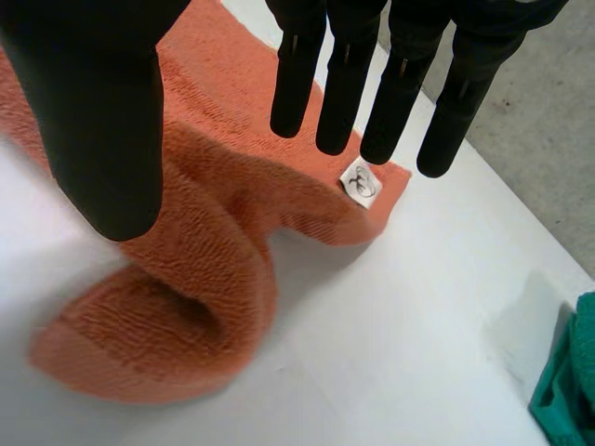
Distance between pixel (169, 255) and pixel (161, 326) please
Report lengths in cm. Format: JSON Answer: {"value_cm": 2.9}
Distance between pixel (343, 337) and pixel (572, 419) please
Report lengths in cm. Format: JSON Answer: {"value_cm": 17.5}
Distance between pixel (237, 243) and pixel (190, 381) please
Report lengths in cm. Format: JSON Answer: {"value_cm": 5.7}
